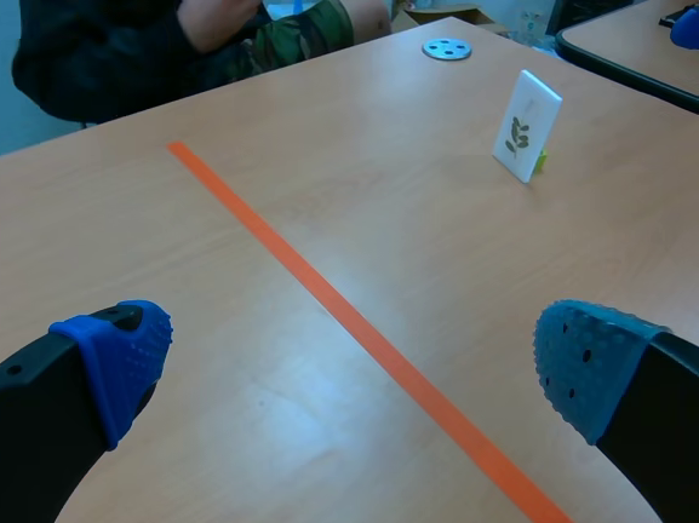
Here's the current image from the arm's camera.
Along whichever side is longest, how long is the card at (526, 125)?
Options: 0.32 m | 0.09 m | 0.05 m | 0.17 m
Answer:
0.09 m
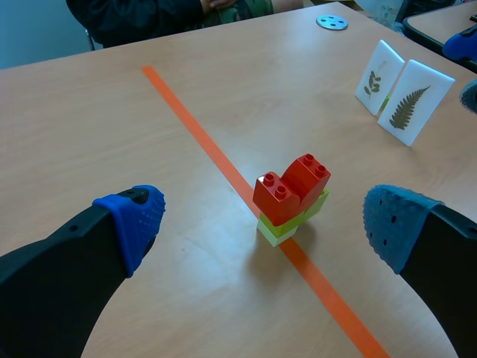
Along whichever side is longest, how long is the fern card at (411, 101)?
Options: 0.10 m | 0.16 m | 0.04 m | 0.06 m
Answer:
0.10 m
